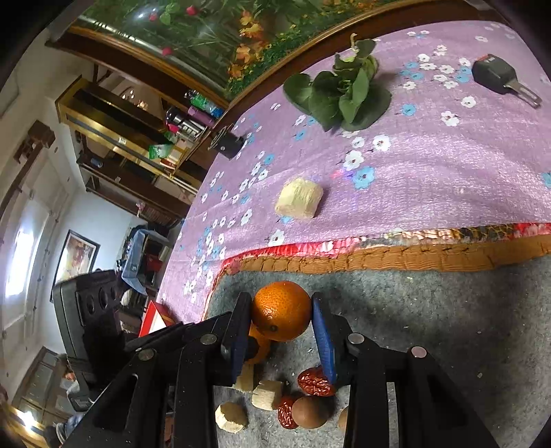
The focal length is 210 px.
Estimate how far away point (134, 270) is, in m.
3.074
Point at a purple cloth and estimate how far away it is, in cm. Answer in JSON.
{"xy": [439, 171], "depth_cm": 11.9}
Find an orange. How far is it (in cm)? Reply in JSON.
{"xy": [282, 307], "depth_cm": 10.6}
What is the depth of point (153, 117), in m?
1.702
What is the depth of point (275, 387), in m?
0.136
